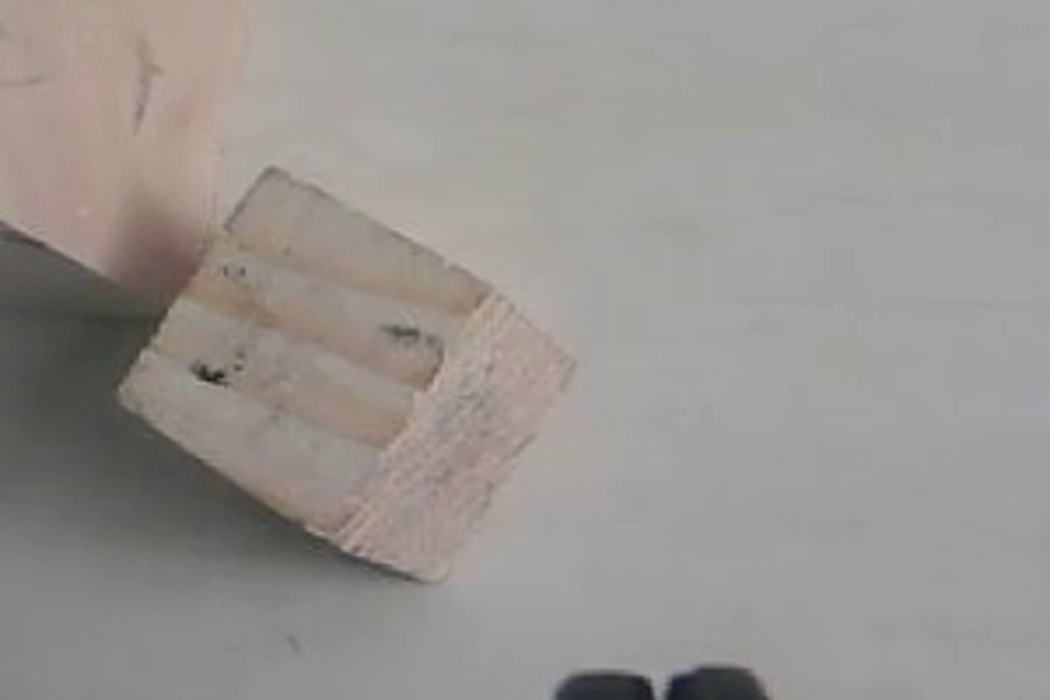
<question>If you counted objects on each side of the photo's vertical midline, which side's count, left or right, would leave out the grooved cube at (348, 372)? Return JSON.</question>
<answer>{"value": "right"}</answer>
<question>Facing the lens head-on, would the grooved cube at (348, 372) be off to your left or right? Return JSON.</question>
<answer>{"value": "right"}</answer>
